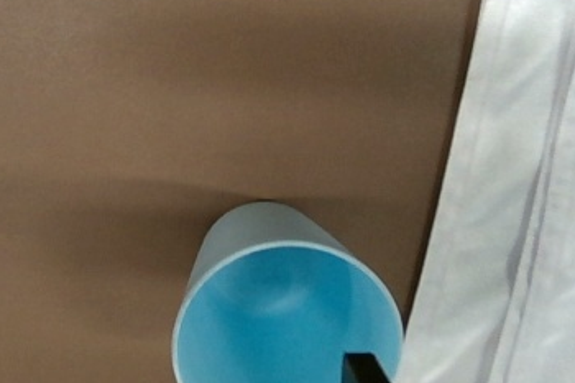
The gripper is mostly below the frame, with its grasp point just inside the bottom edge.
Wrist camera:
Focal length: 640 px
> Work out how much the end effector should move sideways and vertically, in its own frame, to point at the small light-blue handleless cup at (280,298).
right by 49mm, down by 22mm
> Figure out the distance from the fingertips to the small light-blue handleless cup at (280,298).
around 138mm
